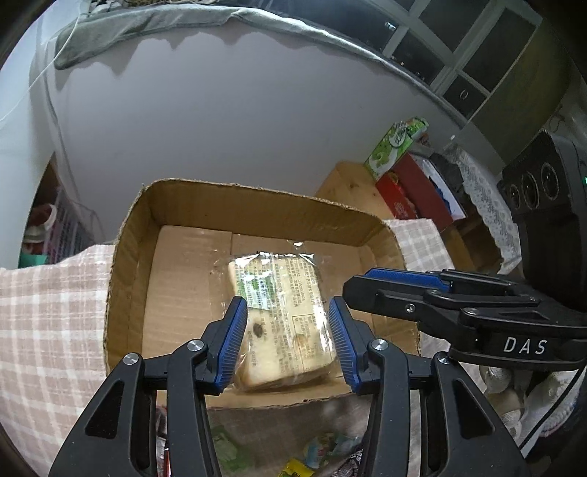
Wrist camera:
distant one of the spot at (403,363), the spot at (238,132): the spot at (238,132)
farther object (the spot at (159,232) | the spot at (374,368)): the spot at (159,232)
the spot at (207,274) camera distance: 20.1 cm
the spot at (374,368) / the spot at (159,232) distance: 21.6 cm
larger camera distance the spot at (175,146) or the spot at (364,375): the spot at (175,146)
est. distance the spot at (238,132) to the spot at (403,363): 63.7 cm
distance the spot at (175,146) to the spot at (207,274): 49.3 cm
